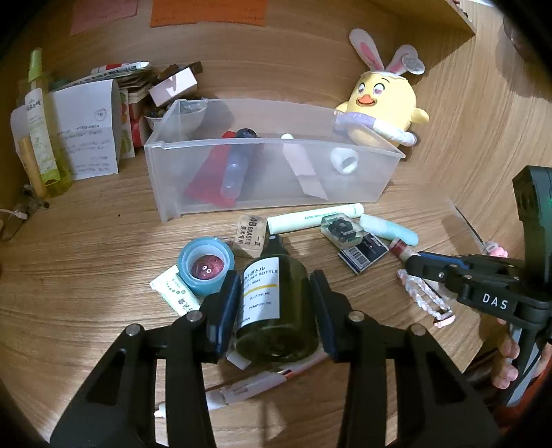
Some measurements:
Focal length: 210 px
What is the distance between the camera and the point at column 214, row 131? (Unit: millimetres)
Approximately 280 mm
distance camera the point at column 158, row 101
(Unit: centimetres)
Approximately 24.5 cm
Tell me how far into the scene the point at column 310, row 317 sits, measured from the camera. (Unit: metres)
Approximately 0.090 m
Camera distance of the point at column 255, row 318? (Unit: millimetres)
Approximately 84 mm
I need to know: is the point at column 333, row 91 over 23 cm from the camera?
Yes
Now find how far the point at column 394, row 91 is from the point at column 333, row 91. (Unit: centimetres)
Approximately 14.8 cm
